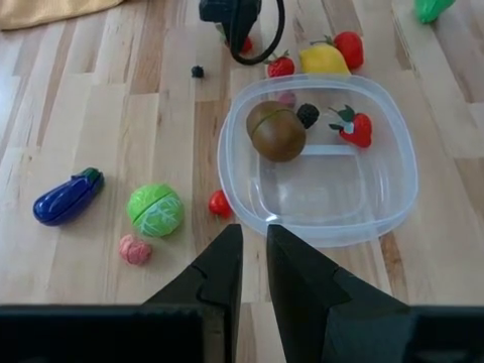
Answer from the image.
What's the spacing between the jaw tips and the brown kiwi?
[1] 225 mm
[2] 157 mm
-> 1
What depth does the camera see the strawberry at (280, 66) at?
[1] 182 mm
[2] 1597 mm
[3] 376 mm
[4] 775 mm
-> 3
Can you confirm the jaws are lined up with the strawberry at (280, 66) to within 30 mm?
[1] No
[2] Yes
-> 1
Estimate how far the small dark berry at (307, 112) sits to the left or right of the gripper tips.
[1] left by 69 mm
[2] right by 69 mm
-> 2
Distance from the end of the fingers to the green leafy ball, please.
[1] 49 mm
[2] 124 mm
[3] 78 mm
[4] 198 mm
-> 4
Is the gripper going to be short of the small dark berry at (307, 112) even after moving 400 mm in the direction it points?
[1] No
[2] Yes
-> 1
